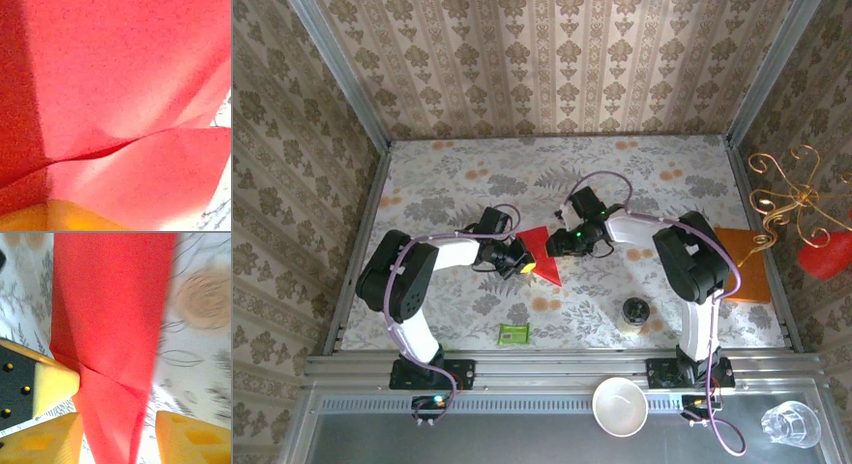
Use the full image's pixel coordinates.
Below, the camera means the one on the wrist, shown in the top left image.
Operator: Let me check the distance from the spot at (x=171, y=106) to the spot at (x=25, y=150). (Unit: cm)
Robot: about 4.3 centimeters
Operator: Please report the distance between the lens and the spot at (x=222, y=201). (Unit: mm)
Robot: about 208 millimeters
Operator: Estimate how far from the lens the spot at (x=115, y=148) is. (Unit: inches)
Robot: about 4.0 inches
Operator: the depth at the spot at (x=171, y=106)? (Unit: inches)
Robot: about 4.3 inches
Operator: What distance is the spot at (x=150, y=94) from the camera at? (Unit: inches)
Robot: about 3.9 inches
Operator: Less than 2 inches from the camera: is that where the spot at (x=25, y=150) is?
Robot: no
